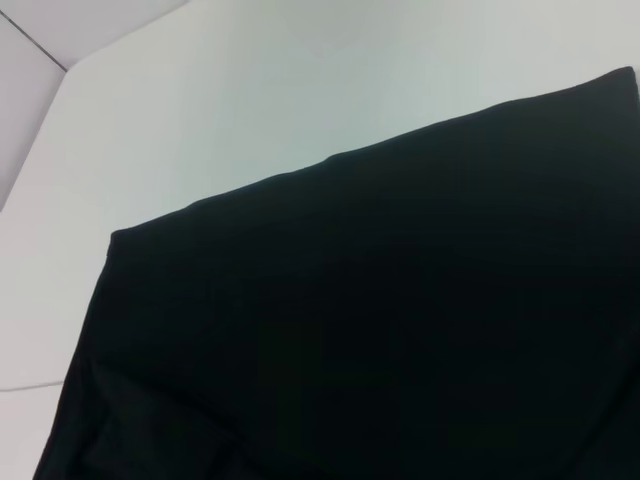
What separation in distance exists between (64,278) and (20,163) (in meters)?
0.367

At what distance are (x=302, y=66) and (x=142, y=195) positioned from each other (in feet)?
0.778

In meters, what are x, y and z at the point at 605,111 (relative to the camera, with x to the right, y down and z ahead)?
(0.191, -0.089, 0.419)

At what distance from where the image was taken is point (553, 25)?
0.491 m

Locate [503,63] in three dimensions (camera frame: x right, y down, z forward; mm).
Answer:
(144, -146, 499)

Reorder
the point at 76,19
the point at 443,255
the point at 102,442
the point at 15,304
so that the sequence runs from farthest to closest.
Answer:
the point at 76,19, the point at 15,304, the point at 102,442, the point at 443,255

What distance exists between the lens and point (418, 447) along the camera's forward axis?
0.369 meters

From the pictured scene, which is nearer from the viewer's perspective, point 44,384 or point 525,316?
point 525,316

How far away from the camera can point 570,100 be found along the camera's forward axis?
43.9 centimetres

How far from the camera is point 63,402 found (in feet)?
1.864

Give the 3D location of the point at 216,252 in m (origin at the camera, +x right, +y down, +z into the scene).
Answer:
(-0.104, 0.010, 0.568)

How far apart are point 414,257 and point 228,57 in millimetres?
446

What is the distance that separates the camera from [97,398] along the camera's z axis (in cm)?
54.5

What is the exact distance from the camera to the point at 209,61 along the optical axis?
0.791m

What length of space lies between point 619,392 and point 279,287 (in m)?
0.266

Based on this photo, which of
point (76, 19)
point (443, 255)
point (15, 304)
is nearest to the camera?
point (443, 255)

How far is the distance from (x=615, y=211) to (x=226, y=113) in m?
0.453

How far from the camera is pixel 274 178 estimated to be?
1.901ft

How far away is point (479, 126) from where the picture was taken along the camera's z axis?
1.547 feet

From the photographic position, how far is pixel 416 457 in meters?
0.366

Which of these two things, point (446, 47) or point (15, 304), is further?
point (15, 304)

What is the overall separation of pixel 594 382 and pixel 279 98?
1.445 ft
